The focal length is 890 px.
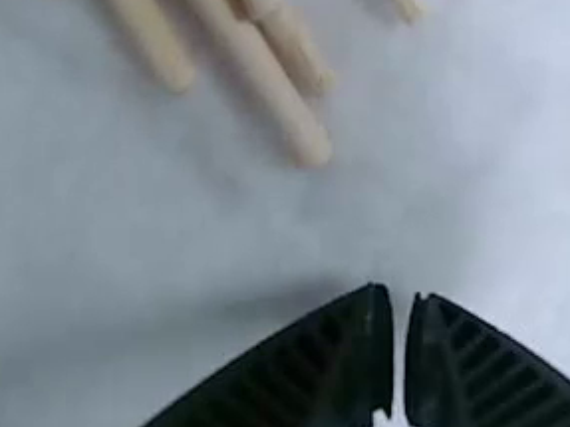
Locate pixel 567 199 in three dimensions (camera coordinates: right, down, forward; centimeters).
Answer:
(4.1, -0.2, 12.8)

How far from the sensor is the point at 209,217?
128 mm

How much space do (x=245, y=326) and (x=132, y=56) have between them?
4.1cm

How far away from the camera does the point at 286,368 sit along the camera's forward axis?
0.111m

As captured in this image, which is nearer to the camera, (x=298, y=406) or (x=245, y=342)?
(x=298, y=406)

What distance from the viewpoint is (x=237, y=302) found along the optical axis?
0.130 m

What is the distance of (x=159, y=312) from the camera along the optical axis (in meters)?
0.130

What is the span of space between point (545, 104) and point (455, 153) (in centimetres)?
1.5

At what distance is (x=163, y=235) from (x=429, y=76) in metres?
0.043

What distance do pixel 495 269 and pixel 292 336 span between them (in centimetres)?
3.4

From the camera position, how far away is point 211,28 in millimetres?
124

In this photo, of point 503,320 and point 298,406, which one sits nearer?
point 298,406

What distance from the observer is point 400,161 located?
12.7cm

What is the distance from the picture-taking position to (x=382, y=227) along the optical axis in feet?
0.421

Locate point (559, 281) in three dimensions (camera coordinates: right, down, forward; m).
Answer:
(0.040, 0.010, 0.129)

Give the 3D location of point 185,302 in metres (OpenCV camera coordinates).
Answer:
(-0.014, 0.012, 0.130)

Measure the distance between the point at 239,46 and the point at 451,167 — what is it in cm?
3.4

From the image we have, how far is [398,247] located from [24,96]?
0.054 metres

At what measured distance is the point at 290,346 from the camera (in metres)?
0.114

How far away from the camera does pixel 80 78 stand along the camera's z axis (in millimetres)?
126
